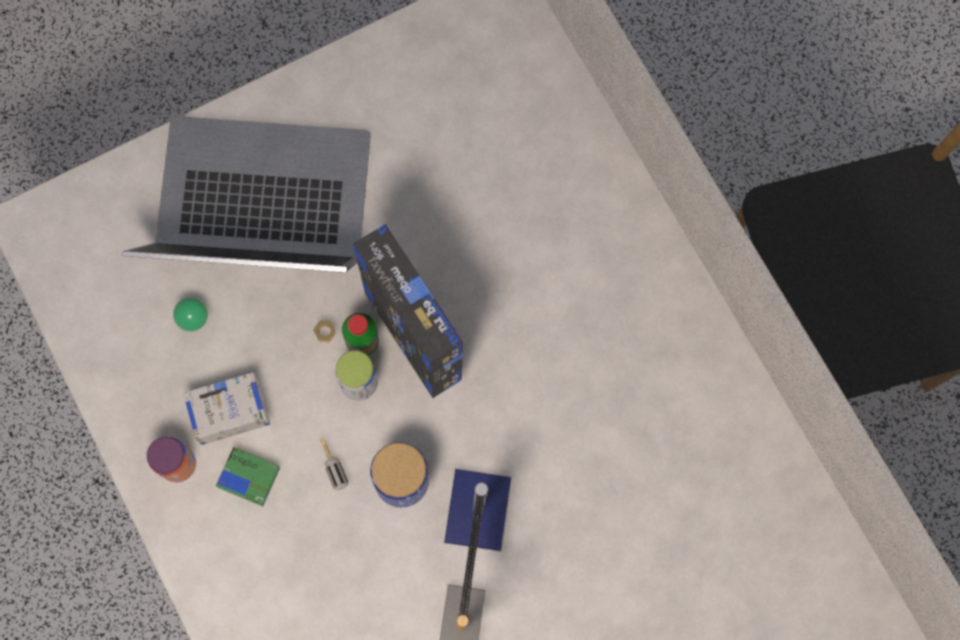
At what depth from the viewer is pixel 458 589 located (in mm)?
2244

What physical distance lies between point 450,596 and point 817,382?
2.157 ft

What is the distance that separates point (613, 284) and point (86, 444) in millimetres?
1310

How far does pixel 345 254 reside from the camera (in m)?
2.37

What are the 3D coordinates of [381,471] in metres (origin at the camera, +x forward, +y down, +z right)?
(2.159, 0.229, -0.149)

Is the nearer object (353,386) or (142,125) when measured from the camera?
(353,386)

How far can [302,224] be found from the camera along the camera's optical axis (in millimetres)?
2380

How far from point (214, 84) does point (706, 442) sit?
5.061 feet

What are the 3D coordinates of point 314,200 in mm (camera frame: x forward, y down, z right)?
(2391, -200, -278)

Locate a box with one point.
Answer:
[226, 408]

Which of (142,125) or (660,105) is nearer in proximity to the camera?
(660,105)

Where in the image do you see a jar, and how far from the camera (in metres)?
[356,375], 2.215 metres

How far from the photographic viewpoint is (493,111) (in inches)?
96.34

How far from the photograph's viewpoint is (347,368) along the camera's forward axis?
2218mm

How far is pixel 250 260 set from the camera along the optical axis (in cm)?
216.2

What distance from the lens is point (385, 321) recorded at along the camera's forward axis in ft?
7.58

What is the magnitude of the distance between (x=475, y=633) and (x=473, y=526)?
0.25 m

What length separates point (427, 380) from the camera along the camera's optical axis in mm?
2230

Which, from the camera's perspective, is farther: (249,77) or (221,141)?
(249,77)
